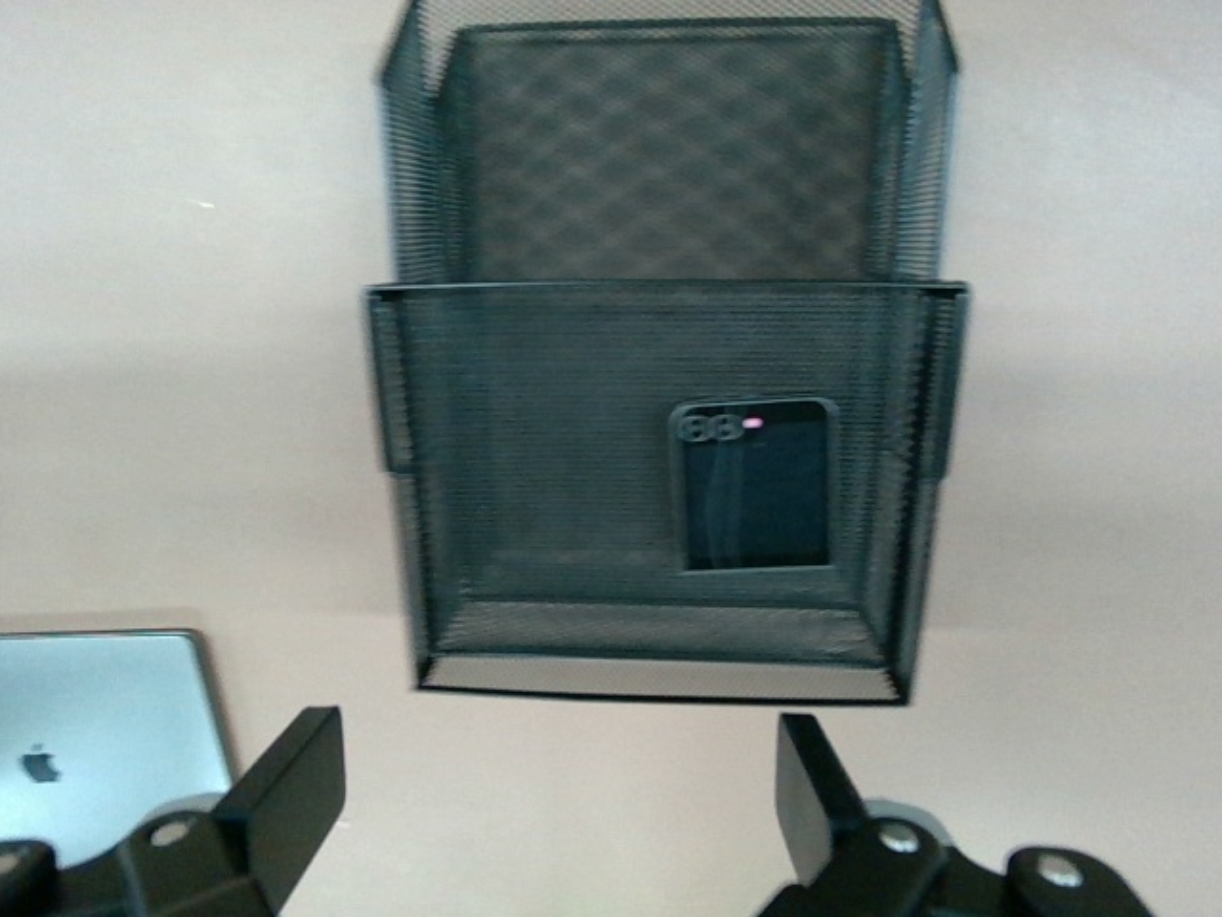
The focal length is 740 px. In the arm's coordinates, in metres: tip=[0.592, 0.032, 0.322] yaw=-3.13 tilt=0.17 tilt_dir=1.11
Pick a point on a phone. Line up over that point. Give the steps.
Phone: pixel (753, 457)
Spot straight below the gripper: (632, 422)
Offset right in the picture ≈ 0.060 m
Offset up in the picture ≈ 0.014 m (as if seen from straight overhead; perspective puts the point's pixel below the landing spot)
Picture right, in the arm's axes = (cos(yaw), sin(yaw)) = (cos(-3.13), sin(-3.13)) = (-1.000, -0.012)
Picture up, in the arm's axes = (-sin(yaw), cos(yaw)) = (0.012, -1.000)
Move = offset right × picture right + offset up × picture up = 0.060 × (-1.000, -0.012) + 0.014 × (0.012, -1.000) = (-0.060, -0.015) m
Target = tip + move = (0.592, 0.032) + (-0.060, -0.015) = (0.532, 0.017) m
Distance to move = √((-0.060)² + (-0.015)²) = 0.062 m
Already lined up (within 0.02 m)? 0.062 ≥ 0.02, so no
